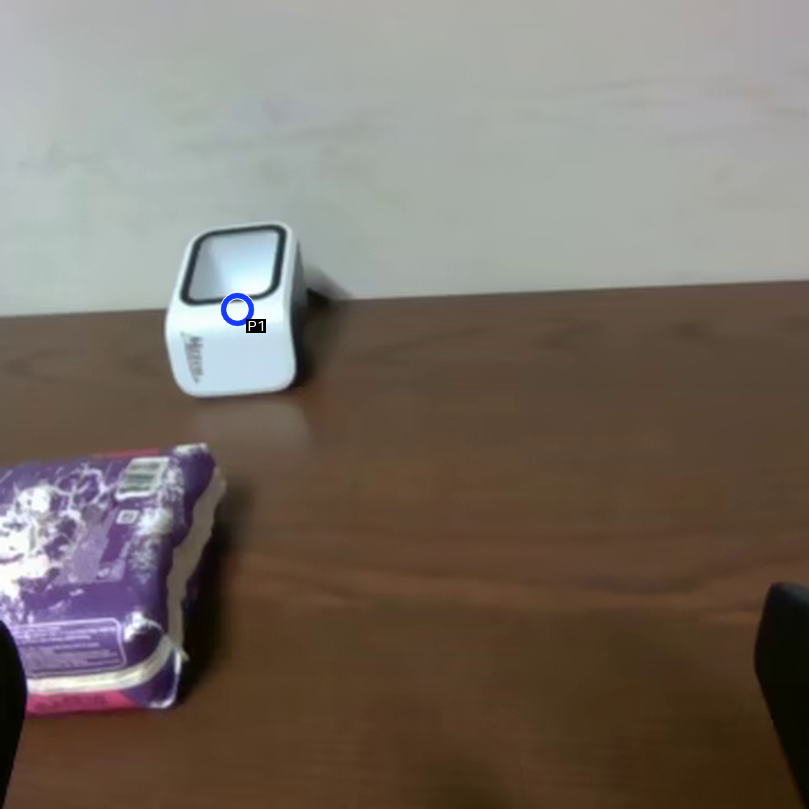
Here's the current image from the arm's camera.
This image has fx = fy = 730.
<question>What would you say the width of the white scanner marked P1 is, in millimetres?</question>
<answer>91</answer>
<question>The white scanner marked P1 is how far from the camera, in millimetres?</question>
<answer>489</answer>
